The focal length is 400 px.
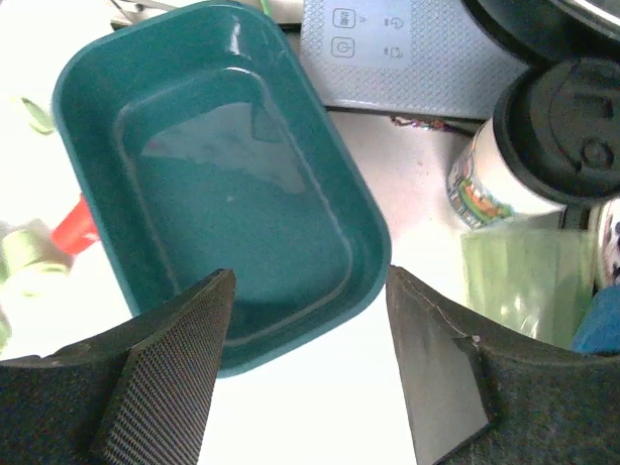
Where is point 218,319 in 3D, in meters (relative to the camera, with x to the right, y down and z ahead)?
(-0.030, 0.028, 0.130)

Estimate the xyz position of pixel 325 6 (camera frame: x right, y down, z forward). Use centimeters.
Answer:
(1.2, -17.4, 30.3)

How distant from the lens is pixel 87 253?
30.0cm

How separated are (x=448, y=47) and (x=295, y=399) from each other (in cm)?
28.9

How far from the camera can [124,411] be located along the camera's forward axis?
66 mm

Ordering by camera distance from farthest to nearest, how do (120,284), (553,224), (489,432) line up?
(553,224) → (120,284) → (489,432)

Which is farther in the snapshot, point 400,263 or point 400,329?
point 400,263

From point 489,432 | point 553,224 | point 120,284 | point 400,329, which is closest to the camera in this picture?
point 489,432

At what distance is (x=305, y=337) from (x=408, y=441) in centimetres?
12.6

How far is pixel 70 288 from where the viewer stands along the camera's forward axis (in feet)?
0.963

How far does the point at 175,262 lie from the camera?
11.80 inches

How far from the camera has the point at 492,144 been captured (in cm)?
24.0

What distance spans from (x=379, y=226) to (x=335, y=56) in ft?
0.450

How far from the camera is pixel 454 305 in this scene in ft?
0.340

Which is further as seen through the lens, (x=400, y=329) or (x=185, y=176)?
(x=185, y=176)

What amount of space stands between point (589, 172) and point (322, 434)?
235 mm

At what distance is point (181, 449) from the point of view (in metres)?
0.093

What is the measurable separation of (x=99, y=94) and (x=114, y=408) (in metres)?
0.293

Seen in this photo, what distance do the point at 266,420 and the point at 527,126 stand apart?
252 mm

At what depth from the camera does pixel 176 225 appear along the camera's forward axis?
30.6 centimetres

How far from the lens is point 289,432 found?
0.282 metres

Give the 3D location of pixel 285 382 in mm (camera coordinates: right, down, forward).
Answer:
(-18, 110, 289)
